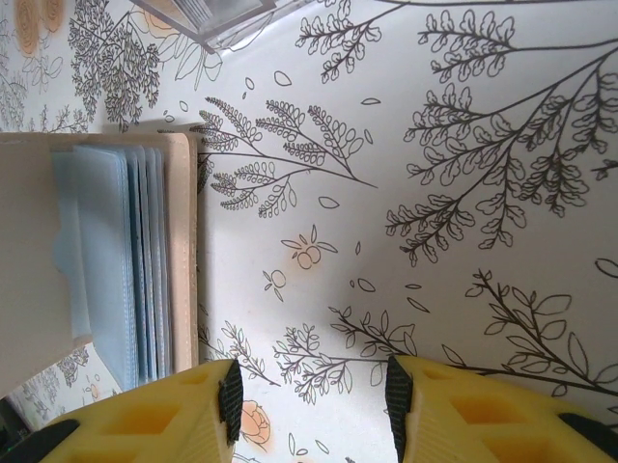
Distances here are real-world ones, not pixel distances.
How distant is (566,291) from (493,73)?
43mm

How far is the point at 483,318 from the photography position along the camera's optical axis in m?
0.079

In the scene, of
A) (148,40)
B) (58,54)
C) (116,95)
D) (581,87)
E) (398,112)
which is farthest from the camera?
(58,54)

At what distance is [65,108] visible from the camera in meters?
0.199

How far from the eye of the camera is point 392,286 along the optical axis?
92 mm

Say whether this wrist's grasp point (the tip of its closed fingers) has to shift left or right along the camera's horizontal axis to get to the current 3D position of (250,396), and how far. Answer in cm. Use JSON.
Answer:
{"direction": "left", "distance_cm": 2.3}

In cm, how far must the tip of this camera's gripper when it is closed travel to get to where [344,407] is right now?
2.1

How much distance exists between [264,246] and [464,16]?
0.258 ft

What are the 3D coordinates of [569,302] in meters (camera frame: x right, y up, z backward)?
(0.048, -0.013, -0.069)

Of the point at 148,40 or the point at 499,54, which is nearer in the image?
the point at 499,54

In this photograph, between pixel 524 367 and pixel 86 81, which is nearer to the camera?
pixel 524 367

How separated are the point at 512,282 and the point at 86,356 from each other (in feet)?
0.805

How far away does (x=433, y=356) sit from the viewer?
0.087m

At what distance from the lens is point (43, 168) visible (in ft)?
0.485

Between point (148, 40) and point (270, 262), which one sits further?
point (148, 40)

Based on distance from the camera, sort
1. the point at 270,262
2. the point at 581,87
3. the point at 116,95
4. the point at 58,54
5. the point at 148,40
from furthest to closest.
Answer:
1. the point at 58,54
2. the point at 116,95
3. the point at 148,40
4. the point at 270,262
5. the point at 581,87

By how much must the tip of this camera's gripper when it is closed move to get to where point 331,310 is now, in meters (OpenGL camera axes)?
(0.004, 0.014, -0.011)

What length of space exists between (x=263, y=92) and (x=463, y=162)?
6.1cm

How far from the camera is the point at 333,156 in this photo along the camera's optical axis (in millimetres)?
97

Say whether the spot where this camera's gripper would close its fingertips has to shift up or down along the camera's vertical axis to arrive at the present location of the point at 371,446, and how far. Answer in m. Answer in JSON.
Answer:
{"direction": "down", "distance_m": 0.023}

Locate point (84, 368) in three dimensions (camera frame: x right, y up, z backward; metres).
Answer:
(-0.143, -0.087, -0.235)

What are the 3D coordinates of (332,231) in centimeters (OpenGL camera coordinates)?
(0.6, 0.0, -10.0)

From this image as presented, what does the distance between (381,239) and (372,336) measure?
26 millimetres

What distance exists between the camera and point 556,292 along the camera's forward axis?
70mm

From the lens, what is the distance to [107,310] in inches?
5.96

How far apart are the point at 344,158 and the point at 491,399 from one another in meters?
0.061

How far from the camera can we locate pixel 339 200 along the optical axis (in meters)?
0.098
